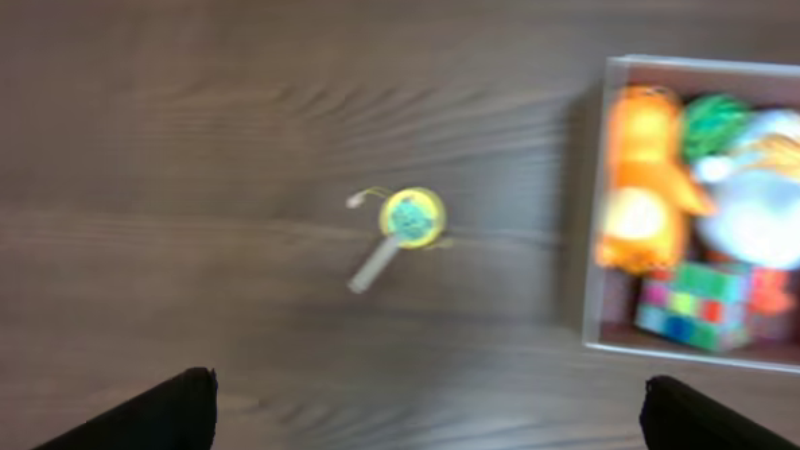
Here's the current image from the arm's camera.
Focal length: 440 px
[request] To slide the orange plush animal away from the centre of the photo, which side of it should I push, right or left?
Options: left | right
[reply] left
[request] Nudging the orange plush animal sideways with fingers on its right side in the camera's view: away from the gripper or toward the gripper?
Options: toward the gripper | away from the gripper
[reply] toward the gripper
